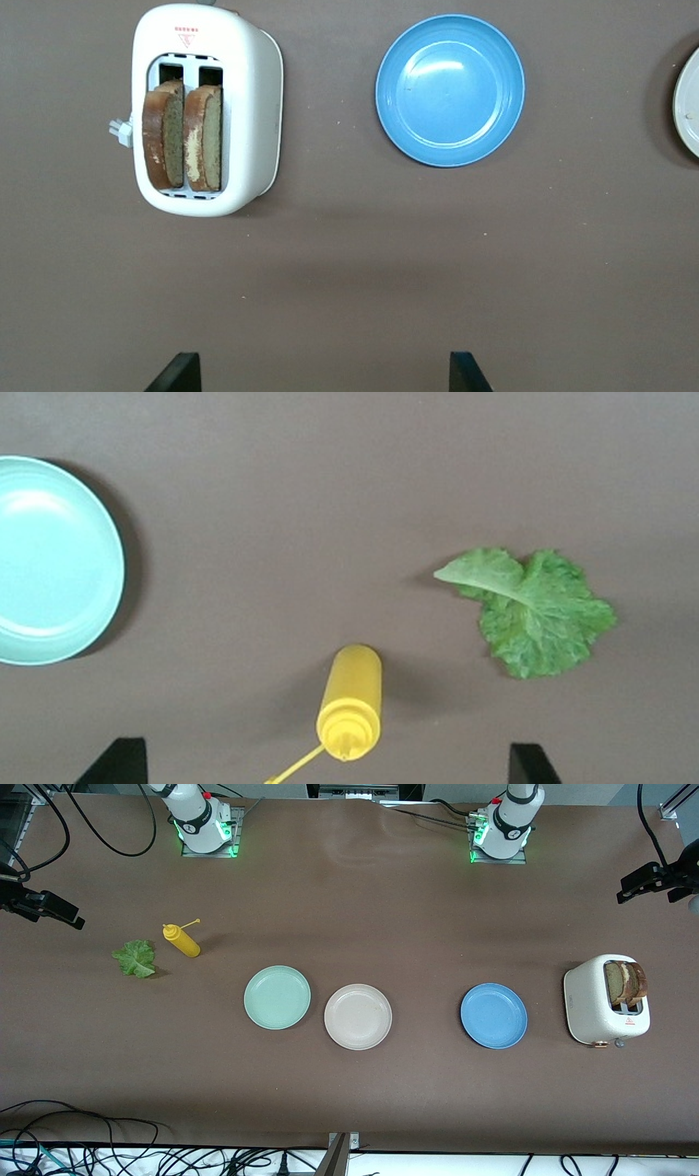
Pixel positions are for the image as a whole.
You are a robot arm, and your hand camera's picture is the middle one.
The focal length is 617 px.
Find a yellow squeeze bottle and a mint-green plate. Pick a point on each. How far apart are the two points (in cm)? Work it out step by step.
Yellow squeeze bottle: pixel (351, 702), depth ≈ 45.5 cm
Mint-green plate: pixel (22, 557), depth ≈ 58.6 cm
Gap in the image plane ≈ 33.7 cm
Depth gap = 58.6 - 45.5 = 13.1 cm
Straight-line distance = sqrt(gap in the image plane^2 + depth gap^2) = sqrt(33.7^2 + 13.1^2) = 36.2 cm
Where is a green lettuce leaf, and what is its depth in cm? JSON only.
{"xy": [539, 611], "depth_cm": 55.9}
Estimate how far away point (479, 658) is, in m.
0.589
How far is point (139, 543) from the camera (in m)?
0.586
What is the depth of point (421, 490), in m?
0.568
